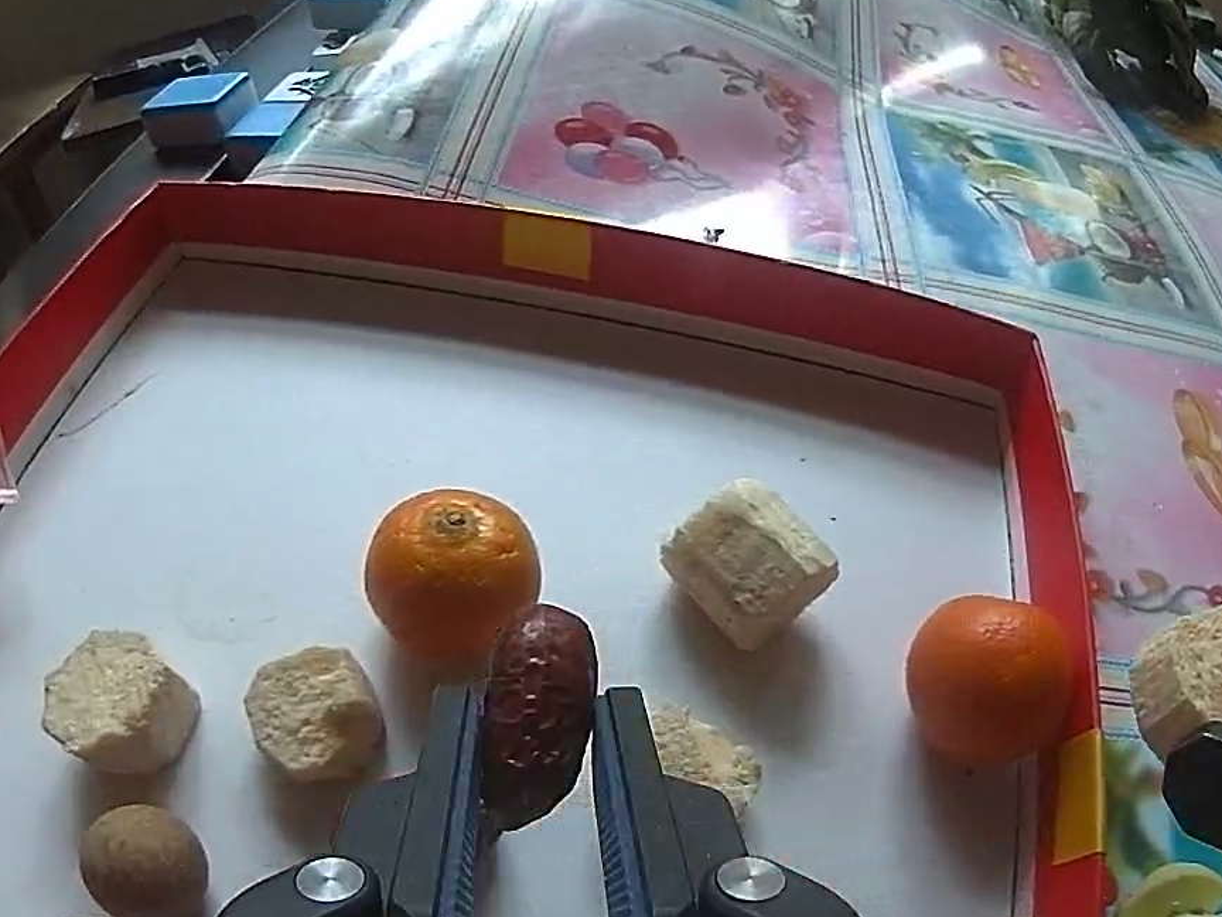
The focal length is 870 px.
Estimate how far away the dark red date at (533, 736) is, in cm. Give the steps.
Physical size ~ 3.2 cm
Edge pixels: (524, 823), (549, 605)
Apparent size = sqrt((549 - 524)**2 + (823 - 605)**2) = 219 px
Distance = focal length * physical size / apparent size = 870 * 3.2 / 219 = 12.7 cm
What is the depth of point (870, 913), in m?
0.141
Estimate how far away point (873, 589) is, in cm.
18.4
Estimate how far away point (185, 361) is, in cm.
22.7
